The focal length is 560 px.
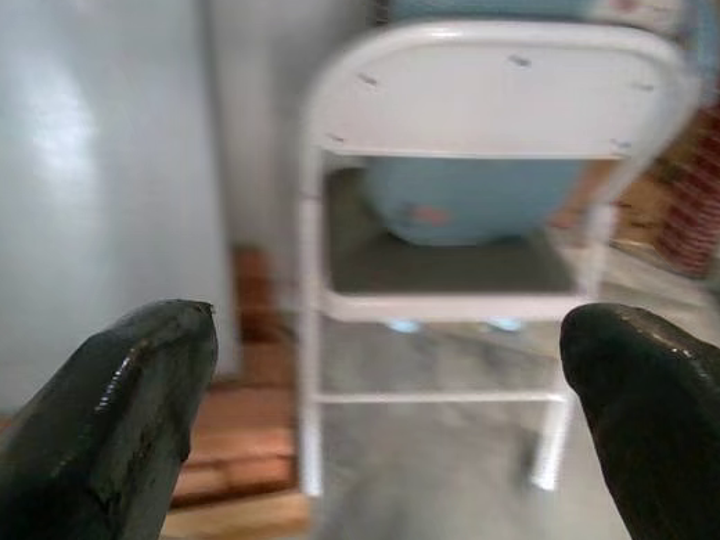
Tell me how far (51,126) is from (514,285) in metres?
0.621

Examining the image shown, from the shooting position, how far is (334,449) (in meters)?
0.999

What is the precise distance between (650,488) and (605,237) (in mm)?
830

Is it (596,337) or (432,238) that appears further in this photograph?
(432,238)

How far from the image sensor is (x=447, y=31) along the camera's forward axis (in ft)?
1.737

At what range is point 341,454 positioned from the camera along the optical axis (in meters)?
0.992

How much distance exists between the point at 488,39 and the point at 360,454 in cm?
72.4

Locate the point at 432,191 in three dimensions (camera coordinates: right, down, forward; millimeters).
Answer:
(100, -107, 780)

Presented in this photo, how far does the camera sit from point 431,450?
100.7 cm

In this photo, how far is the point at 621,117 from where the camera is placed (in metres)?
0.631

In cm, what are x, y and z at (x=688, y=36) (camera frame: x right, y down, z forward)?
(32.9, -23.3, 57.5)

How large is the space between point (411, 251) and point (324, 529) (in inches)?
18.26

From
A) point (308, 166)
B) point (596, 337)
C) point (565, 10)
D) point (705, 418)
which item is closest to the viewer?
point (705, 418)

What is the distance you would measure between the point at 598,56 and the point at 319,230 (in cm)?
40.1

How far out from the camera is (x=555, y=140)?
2.141 ft

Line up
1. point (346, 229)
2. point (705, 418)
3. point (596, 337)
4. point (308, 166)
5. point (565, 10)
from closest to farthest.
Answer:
1. point (705, 418)
2. point (596, 337)
3. point (565, 10)
4. point (308, 166)
5. point (346, 229)

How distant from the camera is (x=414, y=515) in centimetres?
90.3

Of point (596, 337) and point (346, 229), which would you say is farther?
point (346, 229)

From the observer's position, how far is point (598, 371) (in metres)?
0.091

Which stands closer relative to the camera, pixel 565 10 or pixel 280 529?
pixel 565 10

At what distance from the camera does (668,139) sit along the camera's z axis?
2.207 feet

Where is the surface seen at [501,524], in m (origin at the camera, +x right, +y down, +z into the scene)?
(0.229, 0.411, 0.897)
